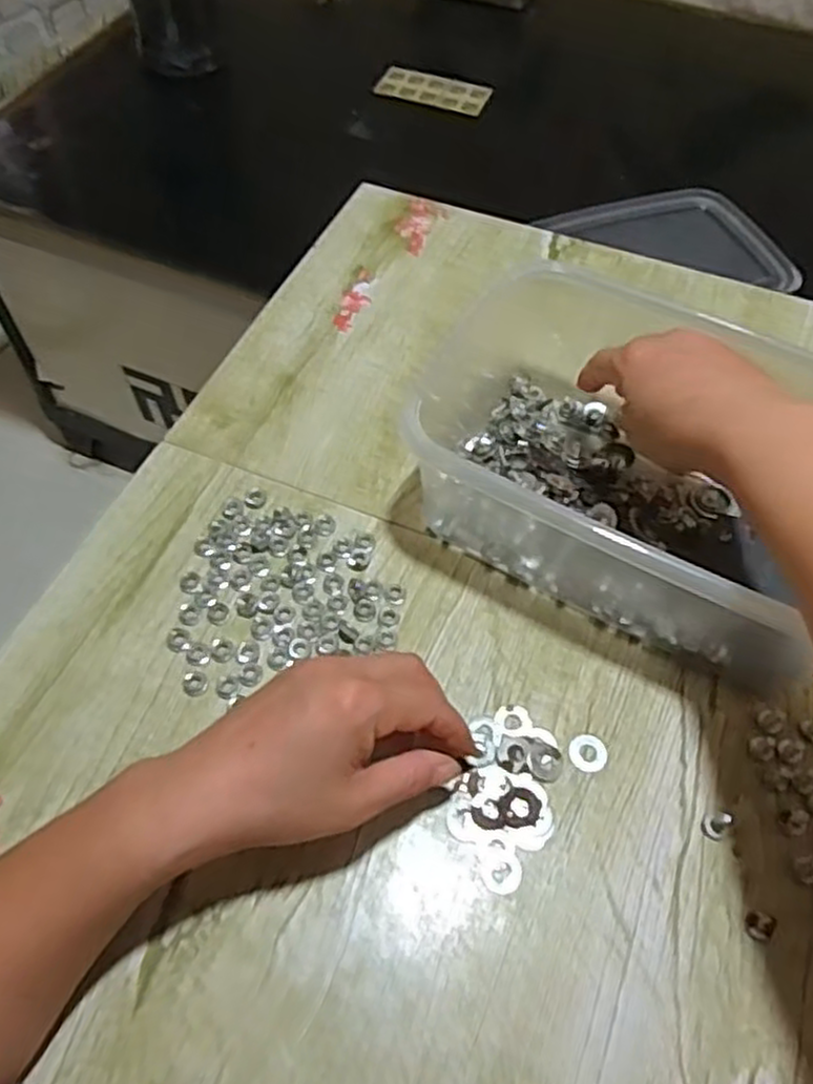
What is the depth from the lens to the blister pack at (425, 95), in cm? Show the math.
Edges: (378, 79), (487, 105)
Actual size parallel to the image plane ≈ 13.0 cm
Size in pixels = √((487 - 378)² + (105 - 79)²) = 112 px
Focal length ≈ 790 px
Depth = focal length × actual size / size in pixels = 790 × 13.0 / 112 = 91.7 cm
